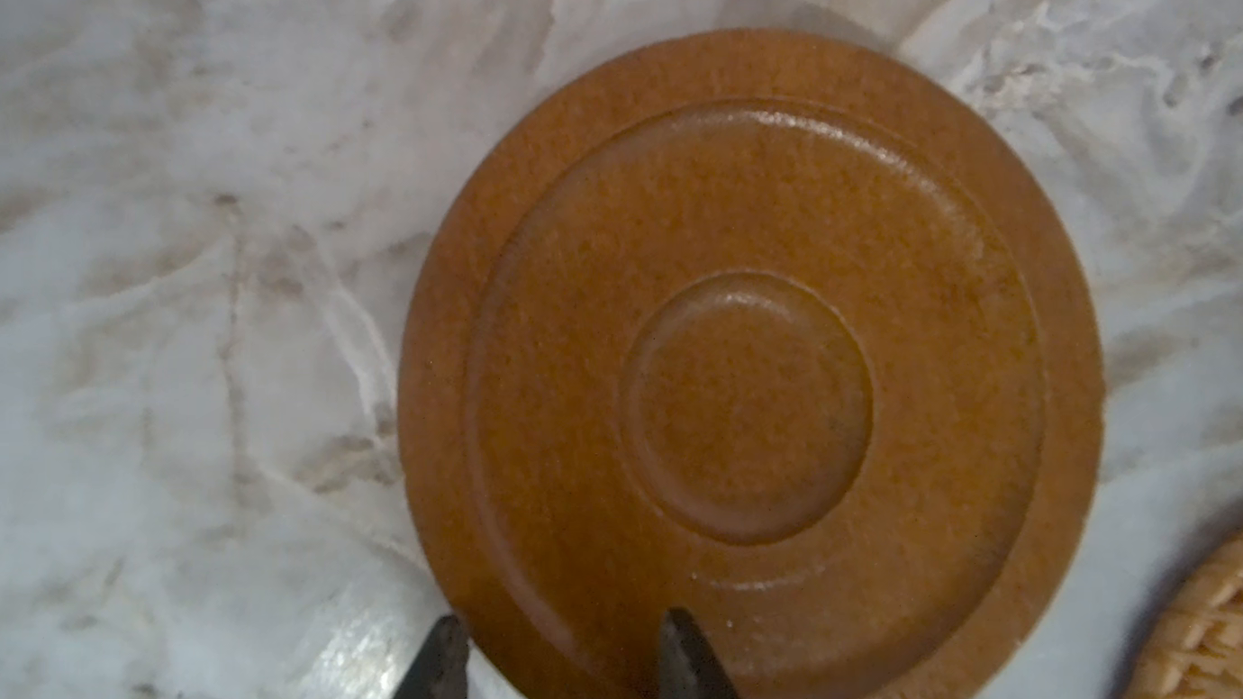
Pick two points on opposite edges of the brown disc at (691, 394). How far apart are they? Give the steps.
Physical size ≈ 11.1 cm
Edges: (401, 370), (1100, 428)
Size in pixels = sqrt((1100 - 401)^2 + (428 - 370)^2) = 701 px
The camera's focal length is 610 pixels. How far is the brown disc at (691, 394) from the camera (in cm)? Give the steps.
Distance = focal length * physical size / size in pixels = 610 * 11.1 / 701 = 9.7 cm
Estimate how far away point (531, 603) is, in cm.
10.0
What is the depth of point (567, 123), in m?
0.097
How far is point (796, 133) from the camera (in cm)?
9.6
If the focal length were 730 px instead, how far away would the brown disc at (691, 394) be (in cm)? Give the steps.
Distance = focal length * physical size / size in pixels = 730 * 11.1 / 701 = 11.6 cm
